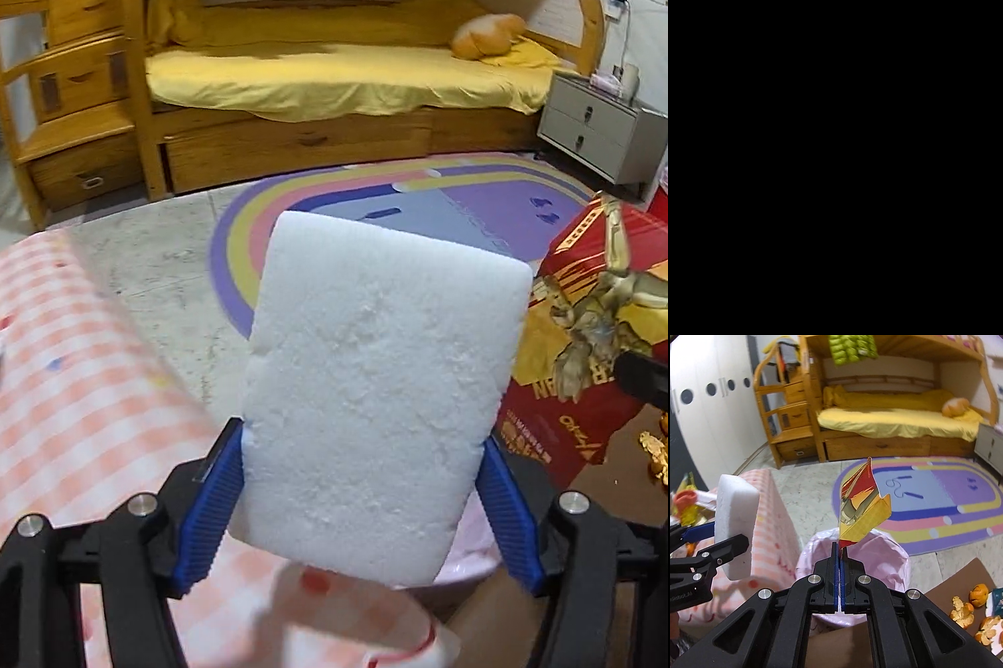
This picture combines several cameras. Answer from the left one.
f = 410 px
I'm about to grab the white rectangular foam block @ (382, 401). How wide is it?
I'd put it at 6.5 cm.
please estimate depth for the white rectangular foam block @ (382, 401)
Depth: 10.0 cm.
